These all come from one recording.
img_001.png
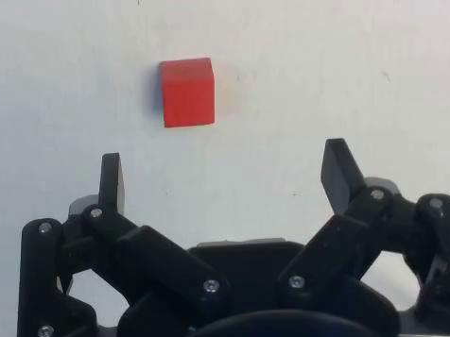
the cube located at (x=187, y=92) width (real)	4.9 centimetres
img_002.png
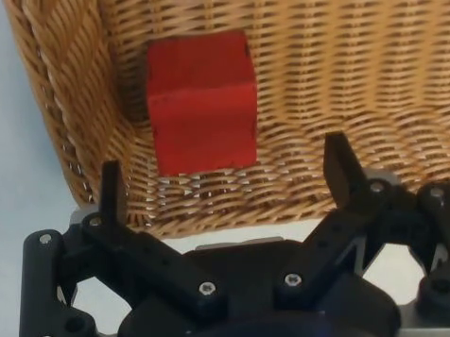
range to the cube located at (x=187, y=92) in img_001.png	54.4 centimetres
